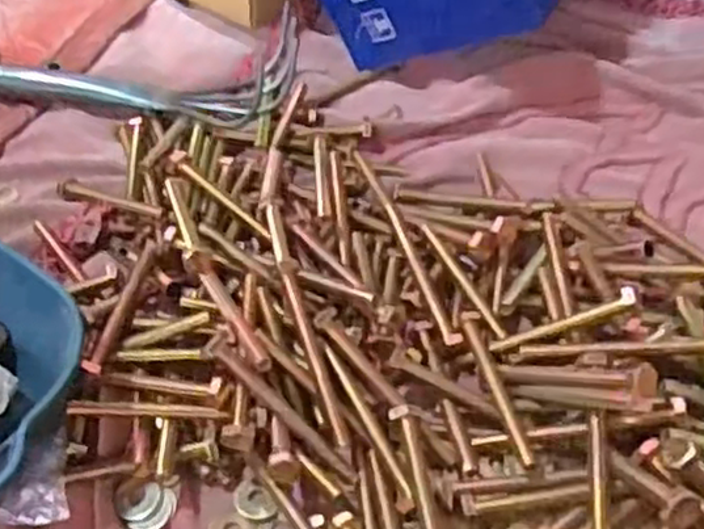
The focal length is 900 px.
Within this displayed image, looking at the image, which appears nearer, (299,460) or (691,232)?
(299,460)

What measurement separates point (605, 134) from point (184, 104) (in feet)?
1.007

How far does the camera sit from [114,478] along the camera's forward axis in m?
0.466

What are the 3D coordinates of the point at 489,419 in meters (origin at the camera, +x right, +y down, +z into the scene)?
(0.074, 0.084, 0.499)

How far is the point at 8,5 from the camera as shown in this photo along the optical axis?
0.757 m

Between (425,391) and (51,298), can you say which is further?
(425,391)

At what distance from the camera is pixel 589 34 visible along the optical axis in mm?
764

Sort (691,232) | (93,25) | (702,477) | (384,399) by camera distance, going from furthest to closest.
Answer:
(93,25) > (691,232) > (384,399) > (702,477)

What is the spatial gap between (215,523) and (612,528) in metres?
0.194

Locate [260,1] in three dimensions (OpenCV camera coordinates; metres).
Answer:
(-0.075, -0.212, 0.737)

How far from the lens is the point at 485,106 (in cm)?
68.5

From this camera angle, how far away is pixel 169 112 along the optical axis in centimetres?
66.9

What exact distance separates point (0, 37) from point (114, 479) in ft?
1.423

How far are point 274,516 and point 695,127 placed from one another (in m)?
0.429

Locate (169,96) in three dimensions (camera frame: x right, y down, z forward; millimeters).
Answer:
(-136, -125, 668)

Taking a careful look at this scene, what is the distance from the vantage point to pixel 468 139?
0.670 meters

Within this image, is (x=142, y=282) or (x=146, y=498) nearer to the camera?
(x=146, y=498)

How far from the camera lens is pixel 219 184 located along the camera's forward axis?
1.984ft

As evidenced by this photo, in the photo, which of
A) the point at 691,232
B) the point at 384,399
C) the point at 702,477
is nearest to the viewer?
the point at 702,477

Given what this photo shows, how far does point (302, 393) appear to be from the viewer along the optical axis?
18.99 inches

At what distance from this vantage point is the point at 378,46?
70.3 centimetres

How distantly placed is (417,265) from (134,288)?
0.556 feet

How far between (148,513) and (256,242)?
0.624 ft
